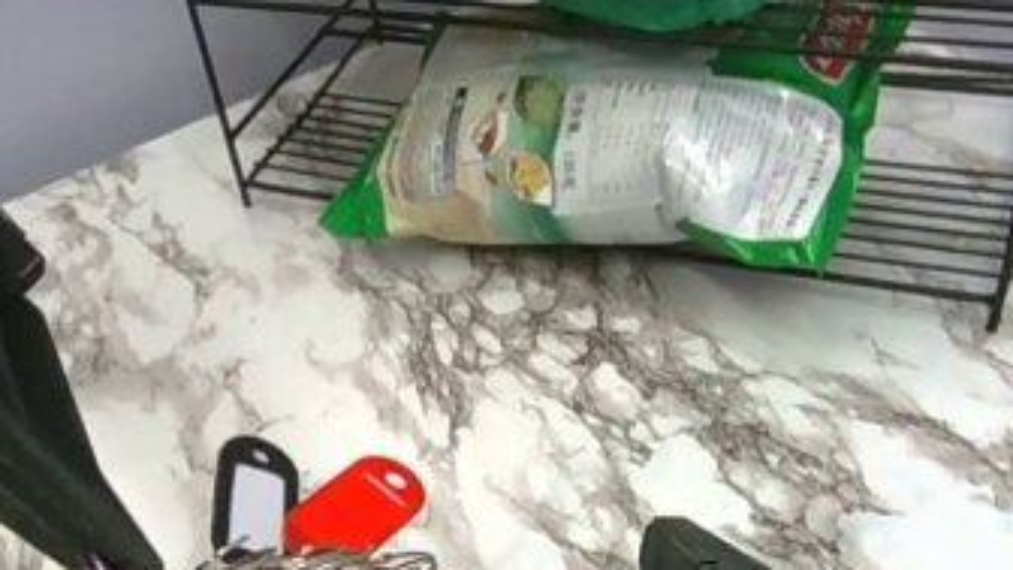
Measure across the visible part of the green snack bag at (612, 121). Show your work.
Physical span ≈ 23.1 cm
Endpoints: (404, 107), (864, 140)
Span in the image = sqrt((864 - 404)^2 + (140 - 107)^2) = 461 px
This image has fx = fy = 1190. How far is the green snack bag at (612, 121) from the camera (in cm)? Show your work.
Distance from the camera = focal length * physical span / span in the image = 1190 * 23.1 / 461 = 59.6 cm
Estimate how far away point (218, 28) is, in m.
0.816
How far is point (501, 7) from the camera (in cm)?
58.9
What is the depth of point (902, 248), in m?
0.609
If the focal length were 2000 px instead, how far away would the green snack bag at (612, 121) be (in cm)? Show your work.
Distance from the camera = focal length * physical span / span in the image = 2000 * 23.1 / 461 = 100.2 cm
